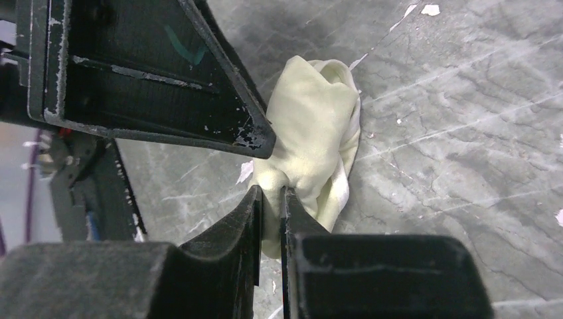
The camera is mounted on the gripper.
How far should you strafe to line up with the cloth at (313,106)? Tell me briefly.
About 2 centimetres right, I think.
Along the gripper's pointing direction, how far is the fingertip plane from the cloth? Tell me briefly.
3 centimetres forward.
